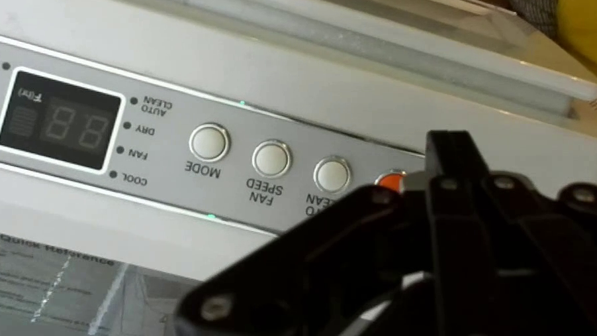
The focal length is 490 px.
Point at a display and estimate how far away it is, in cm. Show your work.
Location: (59, 114)
Endpoints: (5, 106), (112, 135)
Apparent size = √((112 − 5)² + (135 − 106)²) = 111 px
Real size ≈ 4.1 cm
Distance from the camera = focal length × real size / apparent size = 490 × 4.1 / 111 = 18.1 cm
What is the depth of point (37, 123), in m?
0.192
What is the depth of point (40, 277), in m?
0.229
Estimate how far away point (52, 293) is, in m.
0.234
